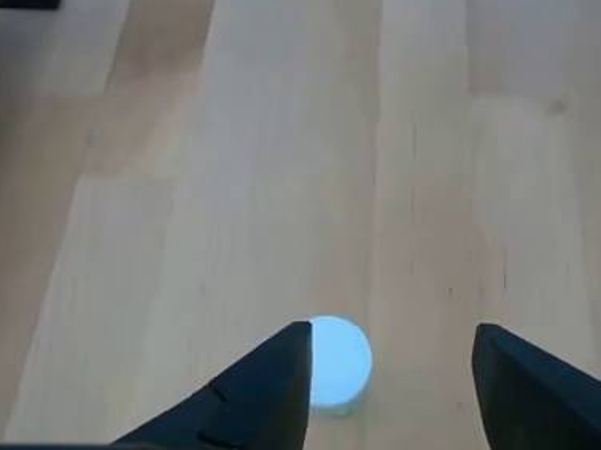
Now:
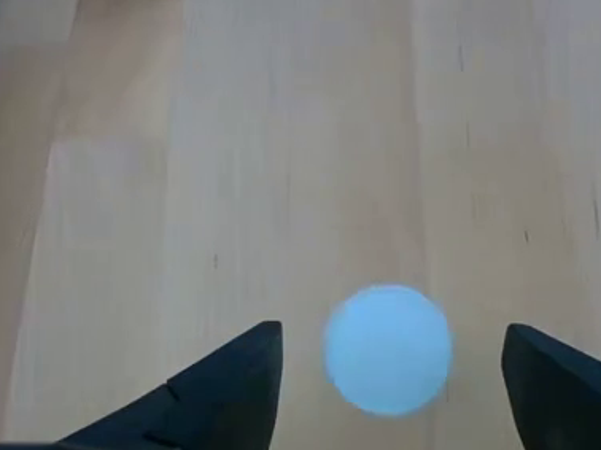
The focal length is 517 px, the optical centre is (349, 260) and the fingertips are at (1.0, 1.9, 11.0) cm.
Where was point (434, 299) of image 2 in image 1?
[368, 332]
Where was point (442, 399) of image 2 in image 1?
[367, 417]
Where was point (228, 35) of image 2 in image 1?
[230, 103]
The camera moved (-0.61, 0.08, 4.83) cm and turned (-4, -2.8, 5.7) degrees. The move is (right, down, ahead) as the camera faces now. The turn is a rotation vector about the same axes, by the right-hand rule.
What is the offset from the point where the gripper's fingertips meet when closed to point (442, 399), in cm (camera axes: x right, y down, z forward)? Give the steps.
In image 1: (367, 417)
Lens distortion: small
Without the rotation = (367, 417) rotated by (4, 2.8, -5.7) degrees = (405, 375)
Disparity in x = 405 - 442 = -37 px
Pixels from centre = 405 - 349 = 56 px
Depth = (focal length * move right - pixels from centre * move ahead) / disparity = (517 * (-0.61) - 56 * 4.83) / (-37) = (-315.37 - 270.48) / (-37) = -585.85 / (-37) = 15.8 cm
Right of the camera = (x - centre x) * depth / focal length = (442 - 349) * 15.8 / 517 = 2.8 cm
Down from the camera = (y - centre y) * depth / focal length = (399 - 260) * 15.8 / 517 = 4.2 cm
Offset = (right, down, depth) - fingertips = (2.8, 4.2, 15.8) - (1.0, 1.9, 11.0) = (1.8, 2.3, 4.8) cm
If I closed now, would that point be between the fingertips? no
